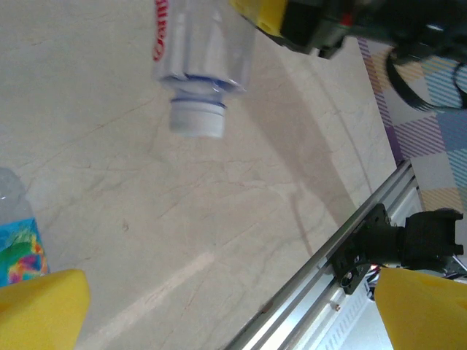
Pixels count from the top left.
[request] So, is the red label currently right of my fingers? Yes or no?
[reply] No
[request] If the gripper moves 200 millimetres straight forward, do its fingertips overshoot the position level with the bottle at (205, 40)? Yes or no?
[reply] Yes
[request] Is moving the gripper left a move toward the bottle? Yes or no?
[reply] Yes
